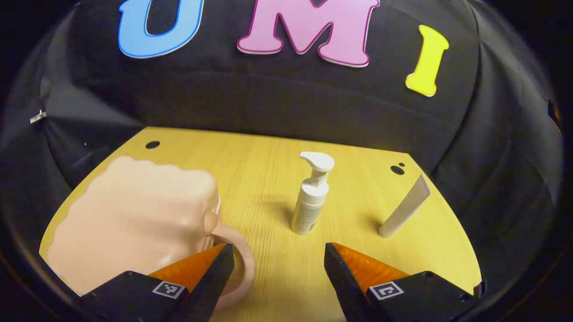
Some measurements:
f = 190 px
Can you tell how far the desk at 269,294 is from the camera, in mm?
231 mm.
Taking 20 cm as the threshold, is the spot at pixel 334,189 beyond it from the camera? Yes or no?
Yes.
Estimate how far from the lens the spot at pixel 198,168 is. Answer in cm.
49.8 cm.
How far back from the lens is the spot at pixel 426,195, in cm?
23.9 cm.
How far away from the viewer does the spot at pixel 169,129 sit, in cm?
68.5 cm.
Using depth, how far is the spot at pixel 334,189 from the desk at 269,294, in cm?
32.6 cm.
